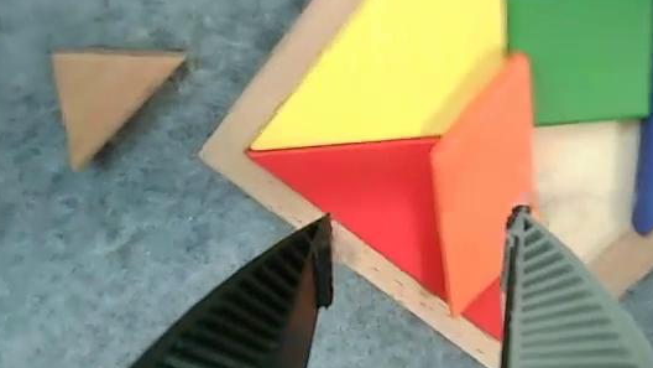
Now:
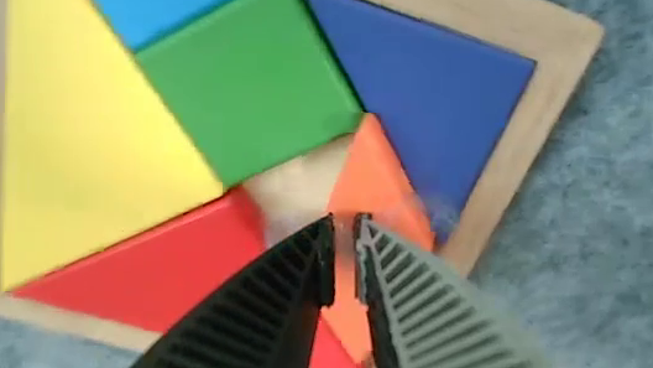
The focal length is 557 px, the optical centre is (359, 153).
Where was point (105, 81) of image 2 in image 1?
[472, 4]
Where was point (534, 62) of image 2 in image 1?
out of view
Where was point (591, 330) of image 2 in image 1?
out of view
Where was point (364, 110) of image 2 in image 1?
[652, 103]
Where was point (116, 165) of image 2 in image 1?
[435, 76]
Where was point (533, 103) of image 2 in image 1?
out of view
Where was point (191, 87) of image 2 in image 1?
[537, 34]
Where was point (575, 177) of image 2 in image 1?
out of view
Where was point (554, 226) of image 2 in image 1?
out of view
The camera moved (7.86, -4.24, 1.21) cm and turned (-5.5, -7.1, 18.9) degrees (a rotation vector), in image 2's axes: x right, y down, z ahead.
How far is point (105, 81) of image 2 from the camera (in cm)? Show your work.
In image 1: (472, 4)
Lens distortion: small
Corrected for the turn = (472, 4) rotated by (5.5, 7.1, -18.9) degrees = (482, -102)
Parallax in x = 482 - 105 = 377 px
Pixels from centre = 482 - 359 = 123 px
Depth = (focal length · move right - pixels from centre · move ahead) / parallax = (557 · 7.86 - 123 · 1.21) / 377 = (4378.02 - 148.83) / 377 = 4229.19 / 377 = 11.2 cm
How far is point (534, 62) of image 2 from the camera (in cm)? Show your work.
In image 1: out of view, so can't triangulate
Estimated depth ≈ 11.0 cm
